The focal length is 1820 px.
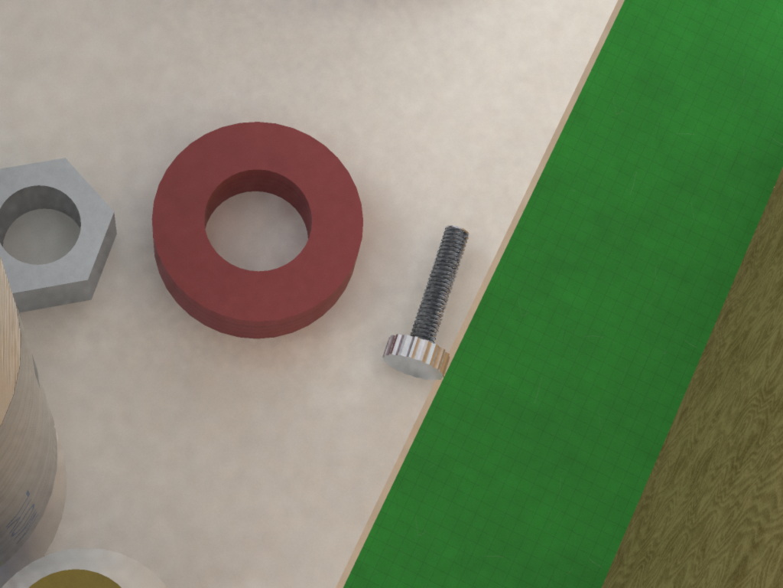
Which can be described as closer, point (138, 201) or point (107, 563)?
point (107, 563)

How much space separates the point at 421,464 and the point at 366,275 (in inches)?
25.64

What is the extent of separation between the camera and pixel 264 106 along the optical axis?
572mm

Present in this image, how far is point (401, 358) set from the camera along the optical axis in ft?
1.763

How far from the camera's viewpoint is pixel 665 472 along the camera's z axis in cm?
115.3

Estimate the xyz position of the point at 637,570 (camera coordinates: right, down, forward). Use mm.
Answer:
(146, 164, 1081)

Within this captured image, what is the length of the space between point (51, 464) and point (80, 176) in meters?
0.100

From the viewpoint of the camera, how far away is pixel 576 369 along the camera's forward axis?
1.229 metres

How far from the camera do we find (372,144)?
0.572 meters

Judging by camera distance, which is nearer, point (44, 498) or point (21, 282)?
point (44, 498)

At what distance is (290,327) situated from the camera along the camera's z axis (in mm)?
544

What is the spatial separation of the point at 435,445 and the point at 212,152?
0.679 metres

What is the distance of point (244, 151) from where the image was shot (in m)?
0.547

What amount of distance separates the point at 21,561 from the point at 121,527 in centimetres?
3.7

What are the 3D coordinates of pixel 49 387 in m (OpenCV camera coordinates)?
(-0.101, 0.028, 0.539)

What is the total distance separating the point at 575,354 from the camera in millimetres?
1232

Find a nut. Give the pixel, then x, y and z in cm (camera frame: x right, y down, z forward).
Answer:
[71, 200], at (-9.4, -2.7, 53.7)

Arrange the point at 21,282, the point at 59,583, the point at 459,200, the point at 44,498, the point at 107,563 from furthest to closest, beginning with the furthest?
the point at 459,200 → the point at 21,282 → the point at 44,498 → the point at 107,563 → the point at 59,583
